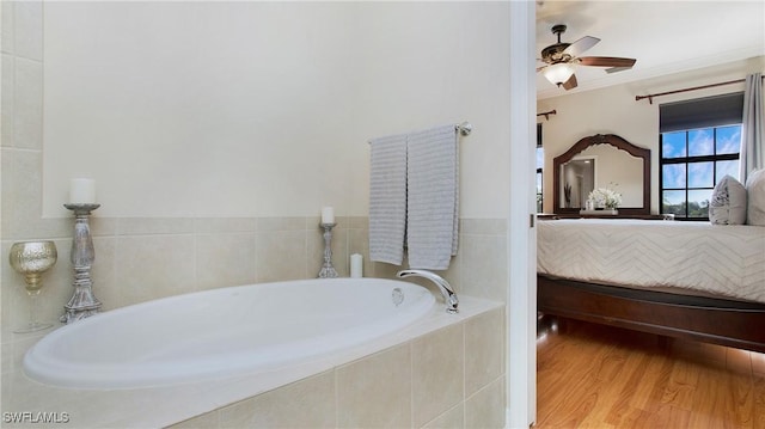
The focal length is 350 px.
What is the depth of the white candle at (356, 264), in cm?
202.7
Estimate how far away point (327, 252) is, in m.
1.976
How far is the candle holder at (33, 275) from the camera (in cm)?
112.5
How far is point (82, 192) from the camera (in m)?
1.199
